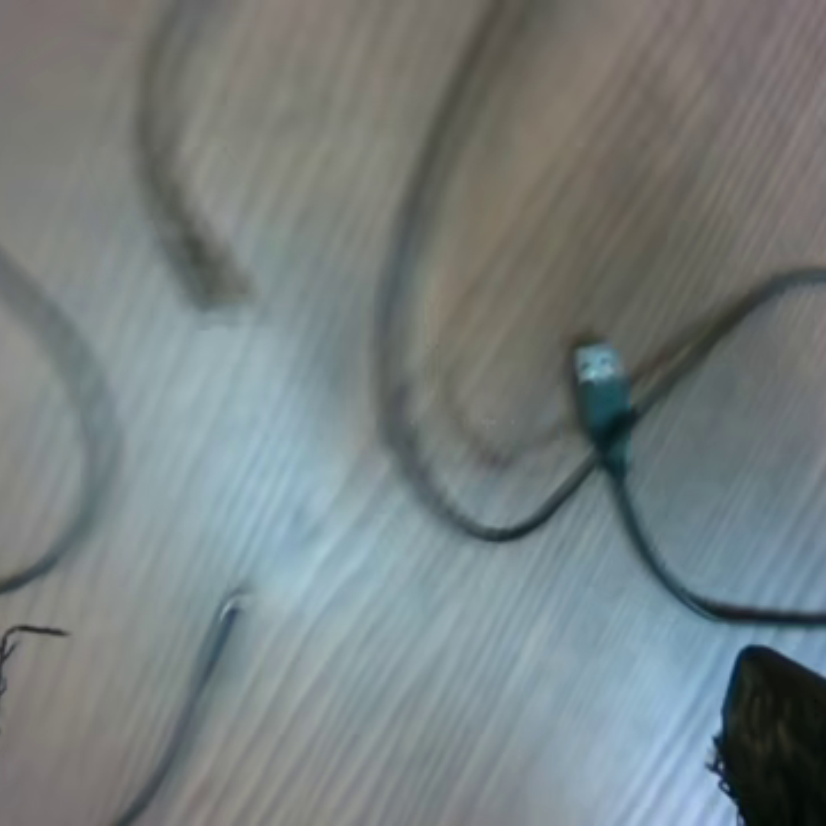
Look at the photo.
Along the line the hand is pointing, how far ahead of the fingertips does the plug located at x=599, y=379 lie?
18.3 cm.

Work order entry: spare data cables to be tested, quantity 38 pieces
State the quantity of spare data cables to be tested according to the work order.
38 pieces

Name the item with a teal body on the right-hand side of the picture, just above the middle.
It is a USB connector on the end of a dark cable.

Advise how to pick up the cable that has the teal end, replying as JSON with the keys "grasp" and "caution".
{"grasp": "Grip the teal connector body gently by its sides", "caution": "Avoid squeezing the metal tip, and lift slowly because another cable crosses it"}

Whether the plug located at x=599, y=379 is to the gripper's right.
Yes.

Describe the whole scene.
Several dark cables lie in loose curves on a pale surface with a streaky, wood-like grain. Parts of the picture are blurry, and dark, rough-edged shapes show at the lower left and lower right edges.

